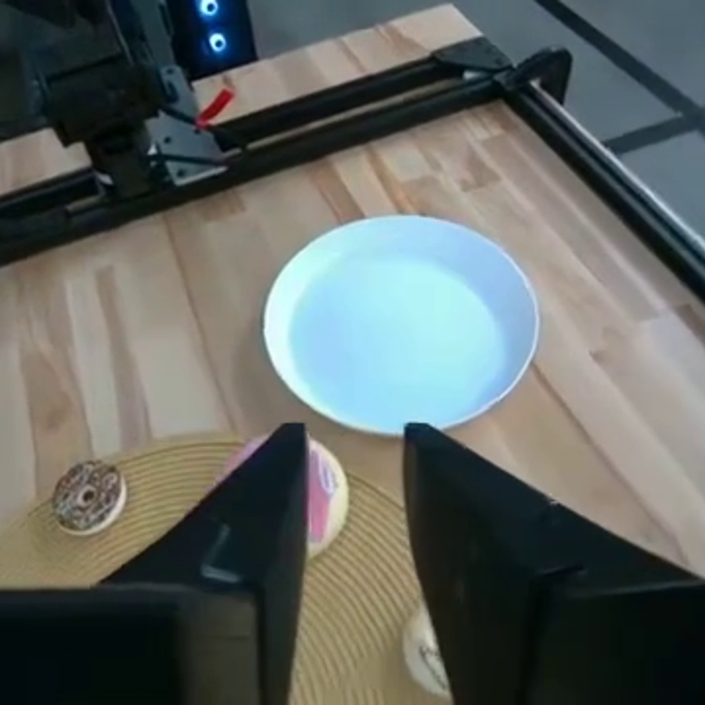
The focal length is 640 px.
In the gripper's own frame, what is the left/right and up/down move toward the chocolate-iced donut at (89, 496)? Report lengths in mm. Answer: Left 152 mm, then down 178 mm.
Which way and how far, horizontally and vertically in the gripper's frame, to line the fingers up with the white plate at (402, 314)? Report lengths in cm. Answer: Right 6.1 cm, then down 9.0 cm.
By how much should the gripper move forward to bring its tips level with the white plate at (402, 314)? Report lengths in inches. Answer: About 14.5 in.
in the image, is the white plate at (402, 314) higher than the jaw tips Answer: Yes.
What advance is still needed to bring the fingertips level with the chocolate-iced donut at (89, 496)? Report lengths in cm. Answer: About 25.7 cm.
